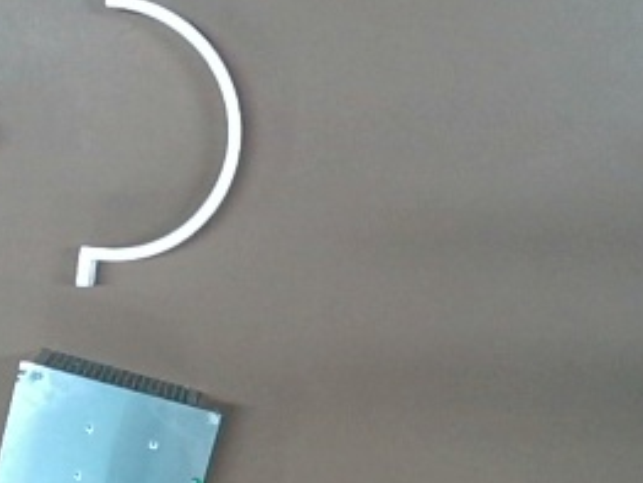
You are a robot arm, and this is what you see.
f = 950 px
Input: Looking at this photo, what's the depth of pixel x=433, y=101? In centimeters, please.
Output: 61.0
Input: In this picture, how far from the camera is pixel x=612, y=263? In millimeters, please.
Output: 636
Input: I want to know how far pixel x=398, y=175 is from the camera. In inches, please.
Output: 24.2
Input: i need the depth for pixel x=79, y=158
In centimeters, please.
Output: 59.3
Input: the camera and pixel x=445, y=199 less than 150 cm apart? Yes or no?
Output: Yes.
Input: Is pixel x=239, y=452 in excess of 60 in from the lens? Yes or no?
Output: No.
